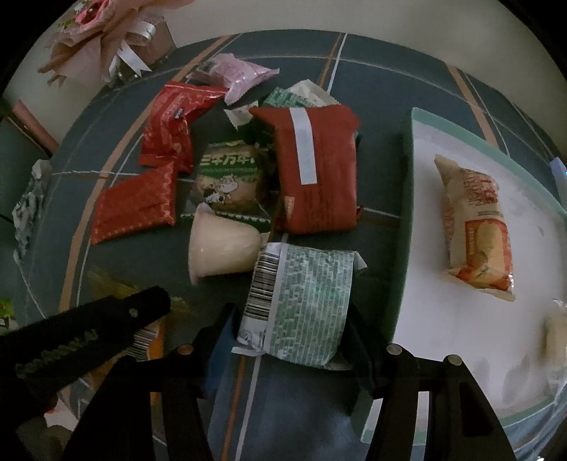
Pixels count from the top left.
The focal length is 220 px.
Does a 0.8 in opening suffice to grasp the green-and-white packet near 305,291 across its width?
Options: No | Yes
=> No
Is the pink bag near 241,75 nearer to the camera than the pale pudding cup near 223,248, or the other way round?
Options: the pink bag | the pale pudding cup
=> the pale pudding cup
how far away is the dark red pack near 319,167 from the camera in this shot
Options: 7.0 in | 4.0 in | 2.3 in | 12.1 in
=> 4.0 in
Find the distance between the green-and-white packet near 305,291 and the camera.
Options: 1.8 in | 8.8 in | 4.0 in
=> 4.0 in
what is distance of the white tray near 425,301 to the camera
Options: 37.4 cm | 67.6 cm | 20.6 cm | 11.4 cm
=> 11.4 cm
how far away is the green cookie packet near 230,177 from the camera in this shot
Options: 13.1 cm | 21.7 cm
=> 13.1 cm
